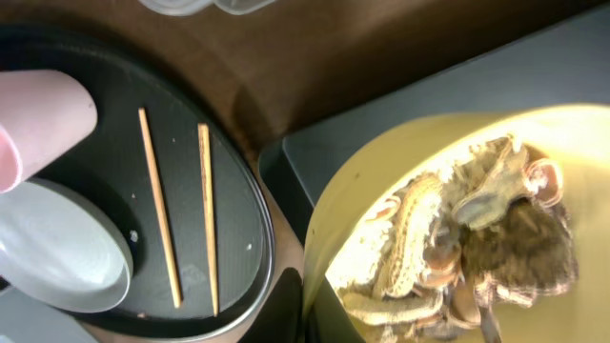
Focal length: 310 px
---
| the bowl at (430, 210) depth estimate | 11 centimetres |
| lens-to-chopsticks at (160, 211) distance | 30 centimetres |
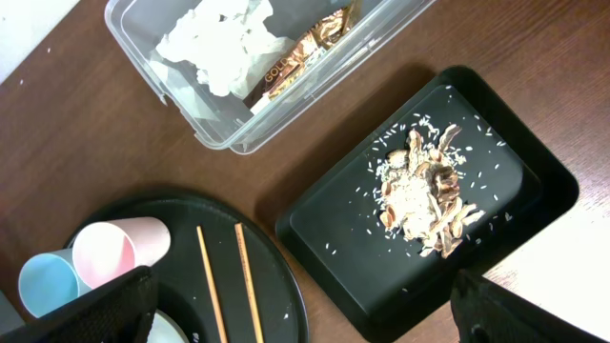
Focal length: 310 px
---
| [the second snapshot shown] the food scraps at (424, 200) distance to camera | 35 centimetres |
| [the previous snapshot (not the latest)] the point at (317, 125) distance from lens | 24 centimetres |
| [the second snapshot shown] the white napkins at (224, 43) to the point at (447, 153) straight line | 28 centimetres |
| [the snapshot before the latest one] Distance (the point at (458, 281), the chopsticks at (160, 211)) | 27 centimetres |
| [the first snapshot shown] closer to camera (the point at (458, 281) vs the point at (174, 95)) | the point at (458, 281) |
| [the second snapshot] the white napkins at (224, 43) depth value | 34 centimetres |
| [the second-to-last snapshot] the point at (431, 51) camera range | 21 centimetres |
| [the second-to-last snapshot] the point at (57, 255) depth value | 36 centimetres |
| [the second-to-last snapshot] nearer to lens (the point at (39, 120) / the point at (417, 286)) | the point at (417, 286) |
